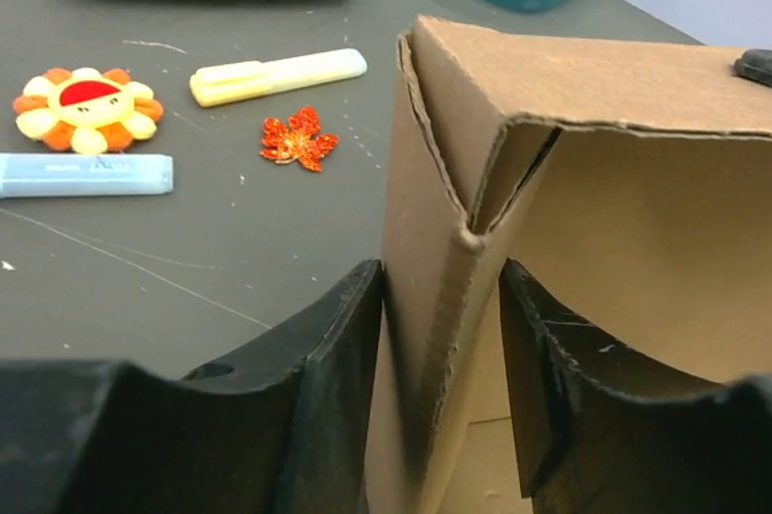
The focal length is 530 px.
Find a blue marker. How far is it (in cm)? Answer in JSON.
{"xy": [28, 176], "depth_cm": 24.9}
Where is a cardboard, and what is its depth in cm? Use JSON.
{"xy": [677, 218], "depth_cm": 16.8}
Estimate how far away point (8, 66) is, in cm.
30.9
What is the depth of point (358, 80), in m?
0.377
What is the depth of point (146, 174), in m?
0.269
